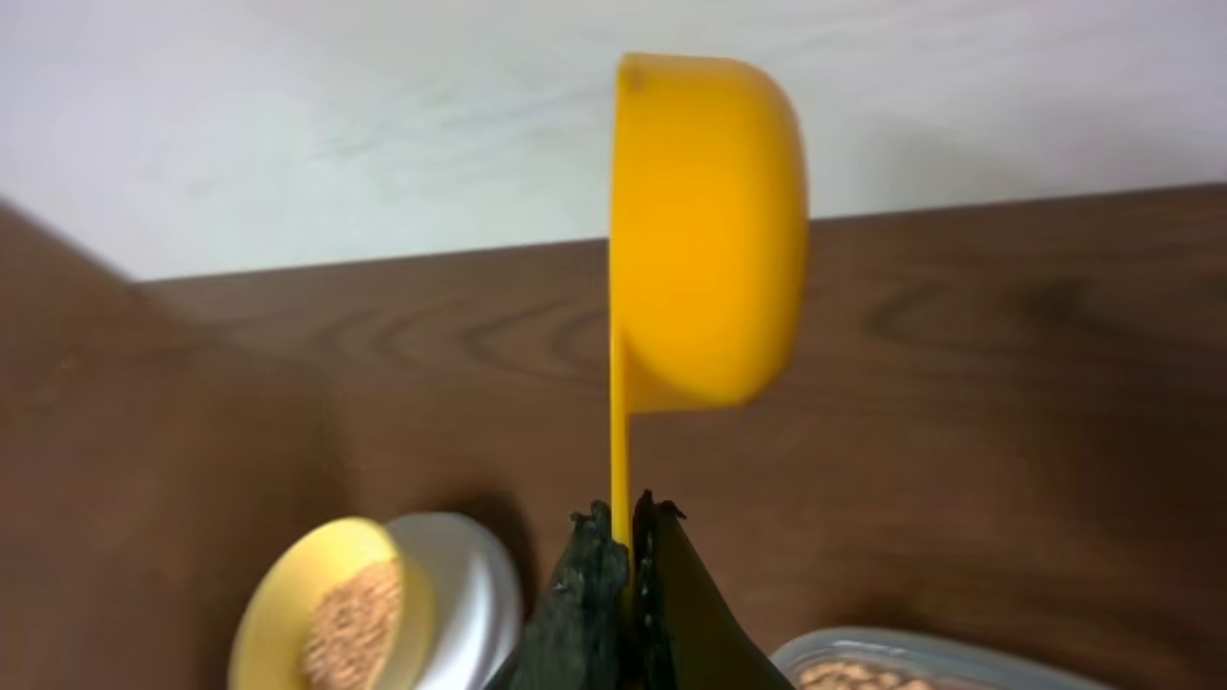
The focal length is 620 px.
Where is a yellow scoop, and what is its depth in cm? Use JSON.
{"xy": [710, 236], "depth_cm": 9.5}
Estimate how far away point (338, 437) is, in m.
0.562
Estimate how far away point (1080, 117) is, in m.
0.342
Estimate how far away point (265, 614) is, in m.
0.377
